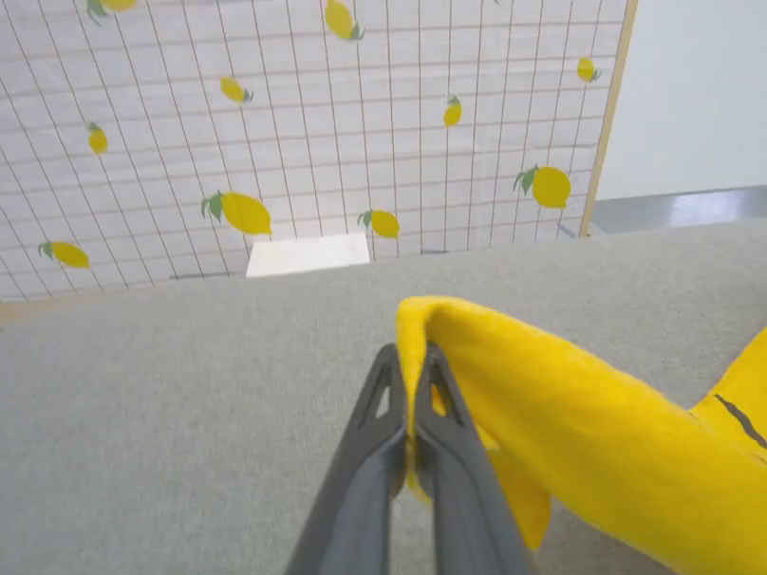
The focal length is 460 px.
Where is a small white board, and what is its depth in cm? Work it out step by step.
Position in the image: (304, 254)
Opposite edges: (249, 260), (368, 249)
Size in the image = sqrt((368 - 249)^2 + (260 - 249)^2) = 120 px
Actual size: about 22.4 cm
Depth = focal length * actual size / size in the image = 460 * 22.4 / 120 = 85.9 cm
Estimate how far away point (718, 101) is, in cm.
103.7
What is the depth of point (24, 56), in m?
0.656
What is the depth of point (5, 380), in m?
0.322
